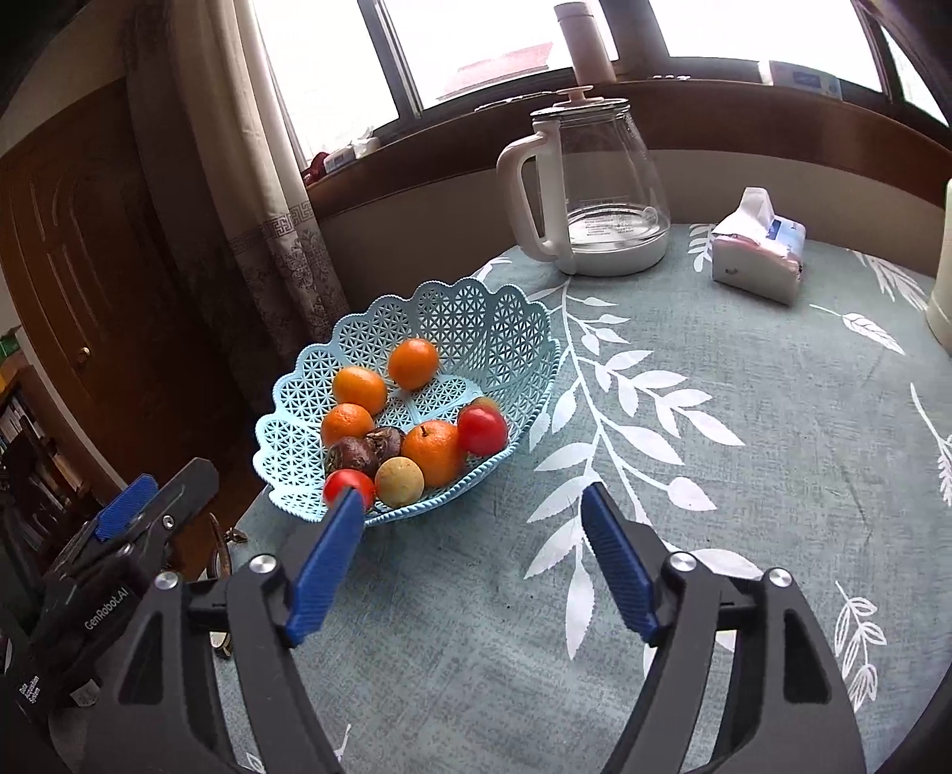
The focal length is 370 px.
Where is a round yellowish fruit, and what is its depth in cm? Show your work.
Location: (399, 480)
Edge pixels: (374, 488), (424, 477)
Span in the image = √((424 - 374)² + (488 - 477)²) = 51 px
True span ≈ 2.7 cm
Distance from the camera = focal length · true span / span in the image = 370 · 2.7 / 51 = 19.6 cm
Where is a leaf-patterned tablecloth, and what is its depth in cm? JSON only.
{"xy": [744, 476], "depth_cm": 15.9}
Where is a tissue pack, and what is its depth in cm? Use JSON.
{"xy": [758, 253], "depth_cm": 24.0}
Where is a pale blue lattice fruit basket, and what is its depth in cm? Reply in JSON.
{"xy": [476, 315], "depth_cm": 29.0}
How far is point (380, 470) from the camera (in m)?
0.187
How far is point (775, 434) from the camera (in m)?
0.167
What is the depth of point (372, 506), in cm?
18.3
